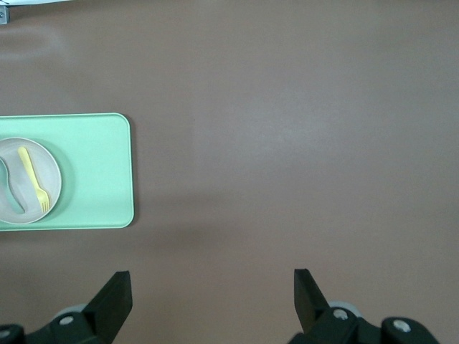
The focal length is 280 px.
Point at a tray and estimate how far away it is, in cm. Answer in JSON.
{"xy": [88, 145], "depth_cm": 63.8}
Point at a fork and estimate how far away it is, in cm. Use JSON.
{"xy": [41, 195], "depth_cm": 63.7}
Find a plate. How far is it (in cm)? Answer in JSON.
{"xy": [46, 170], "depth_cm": 63.8}
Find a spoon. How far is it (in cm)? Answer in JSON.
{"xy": [13, 202], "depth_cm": 63.7}
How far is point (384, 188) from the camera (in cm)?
63.8
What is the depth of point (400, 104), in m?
0.627
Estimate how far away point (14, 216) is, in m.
0.639
